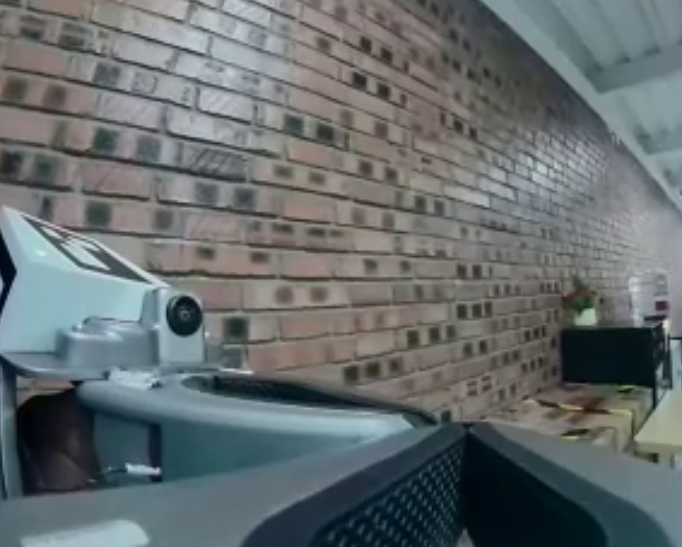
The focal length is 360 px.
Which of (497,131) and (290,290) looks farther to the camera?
(497,131)

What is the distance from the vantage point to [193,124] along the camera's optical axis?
0.695 meters

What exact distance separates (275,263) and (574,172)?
1664mm

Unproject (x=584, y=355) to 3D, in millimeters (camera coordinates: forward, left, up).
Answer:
(1263, -975, -364)

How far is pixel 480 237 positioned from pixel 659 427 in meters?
0.870

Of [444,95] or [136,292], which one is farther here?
[444,95]

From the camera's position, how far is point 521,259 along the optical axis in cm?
124.6

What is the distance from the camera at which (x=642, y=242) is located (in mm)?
2365

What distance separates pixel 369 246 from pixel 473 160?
538 millimetres

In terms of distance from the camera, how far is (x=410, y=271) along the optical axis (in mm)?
950

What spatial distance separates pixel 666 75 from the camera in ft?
5.405

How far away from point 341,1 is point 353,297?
2.580 ft

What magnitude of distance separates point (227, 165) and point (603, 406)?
1264 millimetres

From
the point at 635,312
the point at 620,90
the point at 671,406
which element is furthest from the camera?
the point at 620,90

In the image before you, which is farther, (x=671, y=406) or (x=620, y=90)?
(x=620, y=90)

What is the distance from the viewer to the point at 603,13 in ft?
5.021

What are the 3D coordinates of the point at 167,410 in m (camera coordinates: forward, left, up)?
(0.111, 0.054, -0.040)

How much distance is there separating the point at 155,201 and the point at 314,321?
0.382 meters

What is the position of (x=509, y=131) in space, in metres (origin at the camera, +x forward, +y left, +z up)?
(1.273, -0.640, 0.573)

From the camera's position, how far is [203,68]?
702 millimetres

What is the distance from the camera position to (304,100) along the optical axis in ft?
2.680

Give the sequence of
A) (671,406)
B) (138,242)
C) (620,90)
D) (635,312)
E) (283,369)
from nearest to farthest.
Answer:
(138,242), (283,369), (671,406), (635,312), (620,90)

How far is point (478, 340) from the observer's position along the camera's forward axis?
107.5 cm
